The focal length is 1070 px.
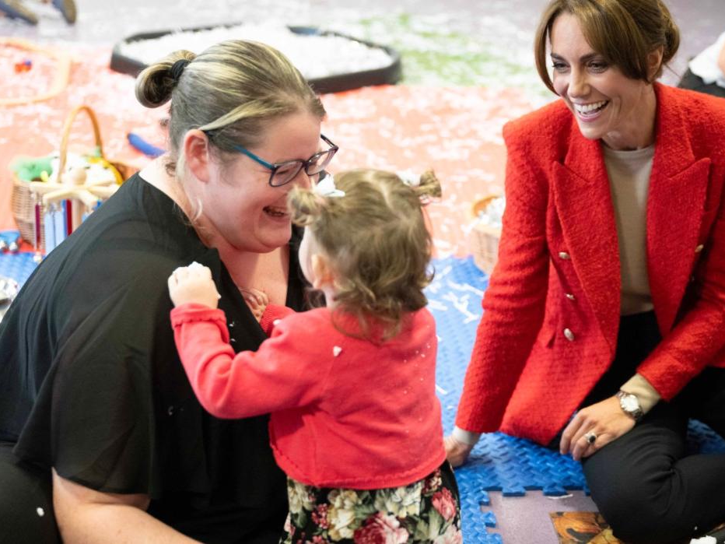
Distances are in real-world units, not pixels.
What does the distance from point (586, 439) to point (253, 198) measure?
0.96m

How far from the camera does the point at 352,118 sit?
4505 mm

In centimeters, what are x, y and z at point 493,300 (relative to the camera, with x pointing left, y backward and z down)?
(-27, -216, 6)

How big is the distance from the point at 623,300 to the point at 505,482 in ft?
1.50

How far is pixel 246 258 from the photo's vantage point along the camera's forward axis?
1683 mm

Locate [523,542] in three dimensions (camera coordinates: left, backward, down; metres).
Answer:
(-0.31, -2.08, 0.53)

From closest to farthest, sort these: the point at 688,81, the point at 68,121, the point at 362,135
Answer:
the point at 68,121
the point at 688,81
the point at 362,135

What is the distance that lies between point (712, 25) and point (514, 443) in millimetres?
4808

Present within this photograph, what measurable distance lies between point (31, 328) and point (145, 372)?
0.21 metres

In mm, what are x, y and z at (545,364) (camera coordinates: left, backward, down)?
(-387, -2254, 196)

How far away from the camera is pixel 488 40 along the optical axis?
5.96 metres

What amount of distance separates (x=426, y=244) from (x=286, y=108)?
0.93 ft

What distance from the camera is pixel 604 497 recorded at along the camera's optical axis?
6.76ft

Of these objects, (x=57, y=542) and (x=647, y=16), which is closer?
(x=57, y=542)

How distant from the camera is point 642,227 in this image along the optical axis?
2.09m

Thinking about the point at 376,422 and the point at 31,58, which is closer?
the point at 376,422

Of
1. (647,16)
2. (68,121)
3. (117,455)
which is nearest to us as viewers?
(117,455)

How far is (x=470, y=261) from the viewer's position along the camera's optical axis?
3317mm

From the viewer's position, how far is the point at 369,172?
4.51ft

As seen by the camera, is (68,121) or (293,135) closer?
(293,135)

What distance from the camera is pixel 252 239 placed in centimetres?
158

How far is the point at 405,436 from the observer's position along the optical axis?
1.47m

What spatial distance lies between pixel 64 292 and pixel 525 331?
1026 millimetres
